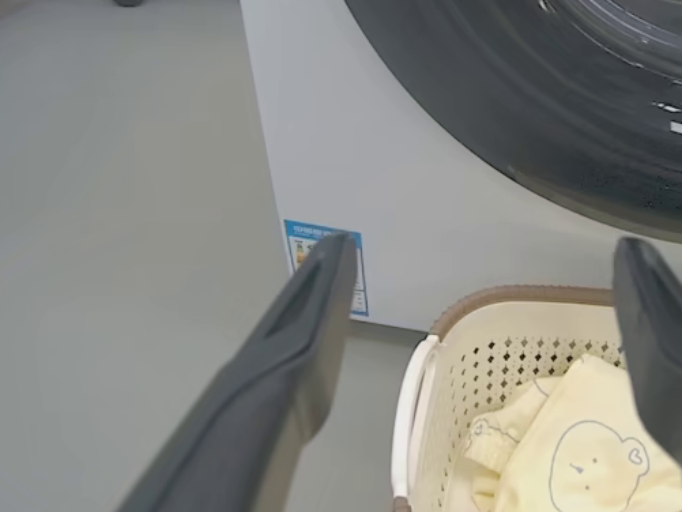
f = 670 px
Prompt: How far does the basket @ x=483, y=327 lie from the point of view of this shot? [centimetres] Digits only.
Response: 48.0

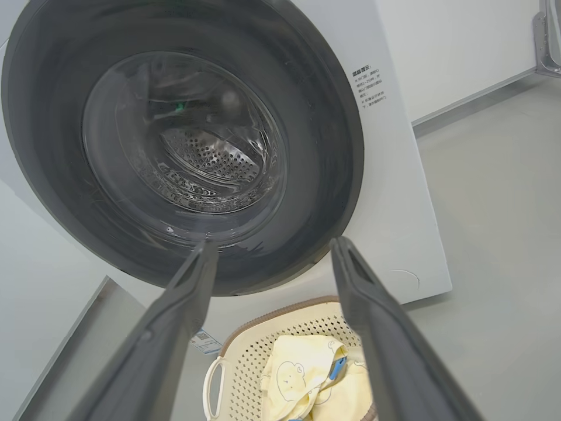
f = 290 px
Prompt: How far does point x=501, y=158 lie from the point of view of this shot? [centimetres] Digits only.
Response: 75.4

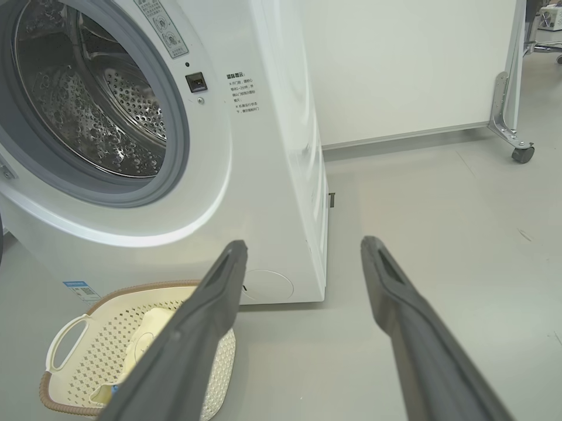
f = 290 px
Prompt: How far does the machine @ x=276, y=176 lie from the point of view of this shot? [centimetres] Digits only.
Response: 39.6

